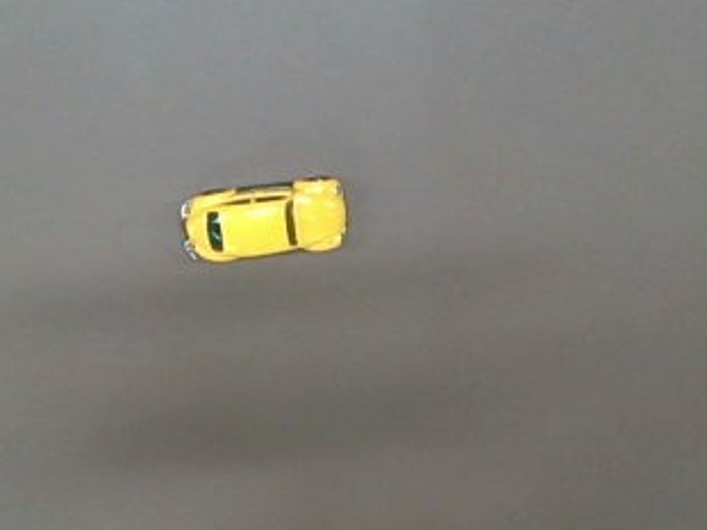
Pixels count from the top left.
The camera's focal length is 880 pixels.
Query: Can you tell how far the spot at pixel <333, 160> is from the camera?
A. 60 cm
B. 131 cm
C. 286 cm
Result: A
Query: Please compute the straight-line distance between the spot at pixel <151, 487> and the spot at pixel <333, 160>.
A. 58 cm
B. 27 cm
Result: B
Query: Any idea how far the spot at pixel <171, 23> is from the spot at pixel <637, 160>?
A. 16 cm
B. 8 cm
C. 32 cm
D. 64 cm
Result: C
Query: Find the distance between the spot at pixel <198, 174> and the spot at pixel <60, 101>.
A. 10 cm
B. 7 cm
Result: A
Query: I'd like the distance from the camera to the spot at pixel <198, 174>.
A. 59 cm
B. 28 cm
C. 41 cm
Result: A
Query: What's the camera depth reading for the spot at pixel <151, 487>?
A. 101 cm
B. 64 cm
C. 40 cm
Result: B
